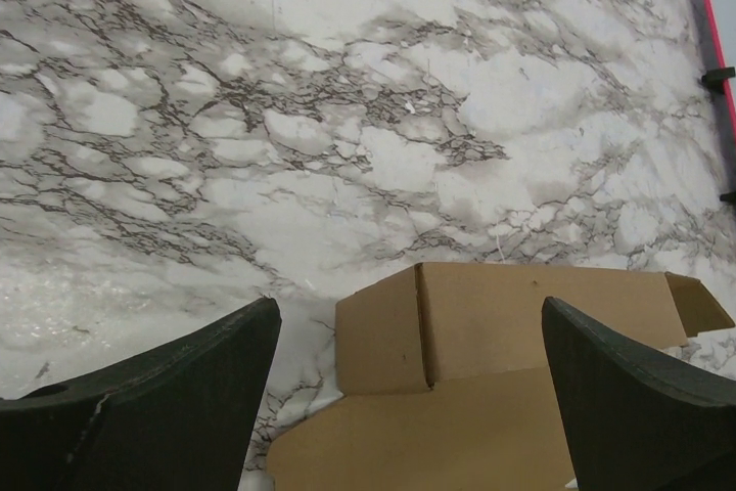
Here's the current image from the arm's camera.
<question>need to line the fingers up with the box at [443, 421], which way, left or right?</question>
<answer>Right.</answer>
<question>How far must I push the gripper forward so the fingertips line up with the box?</question>
<answer>~0.015 m.</answer>
